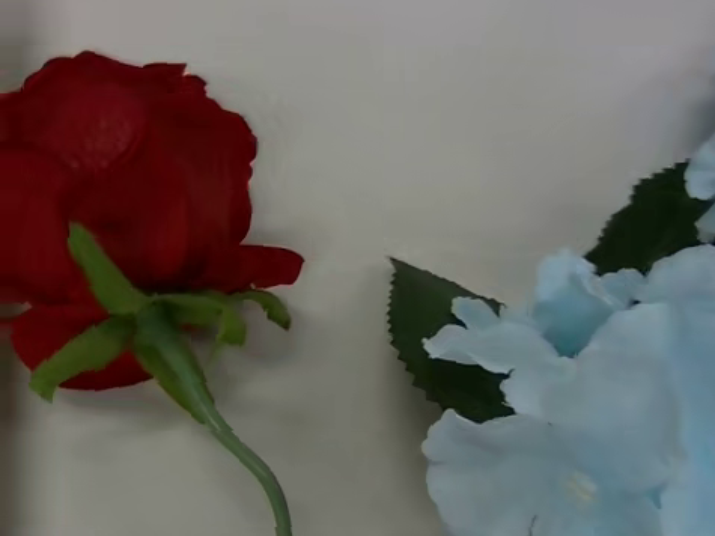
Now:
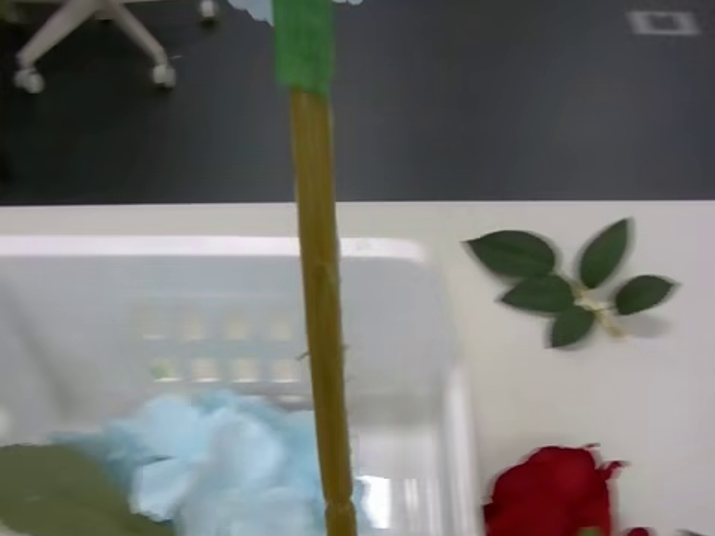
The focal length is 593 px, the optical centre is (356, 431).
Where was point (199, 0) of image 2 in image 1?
out of view
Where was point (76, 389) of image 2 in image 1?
out of view
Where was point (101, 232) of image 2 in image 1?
out of view
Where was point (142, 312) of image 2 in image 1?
out of view
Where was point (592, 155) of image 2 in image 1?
out of view
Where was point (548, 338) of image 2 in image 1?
out of view
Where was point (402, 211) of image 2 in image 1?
out of view
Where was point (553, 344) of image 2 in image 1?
out of view
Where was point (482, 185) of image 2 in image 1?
out of view
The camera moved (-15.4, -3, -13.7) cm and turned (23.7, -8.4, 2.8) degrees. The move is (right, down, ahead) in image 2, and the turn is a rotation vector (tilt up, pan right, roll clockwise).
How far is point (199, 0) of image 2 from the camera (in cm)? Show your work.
Same point in image 1: out of view, so can't triangulate
Depth by eye ≈ 207.6 cm
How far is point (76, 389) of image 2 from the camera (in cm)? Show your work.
Same point in image 1: out of view, so can't triangulate
Depth by eye ≈ 36.9 cm
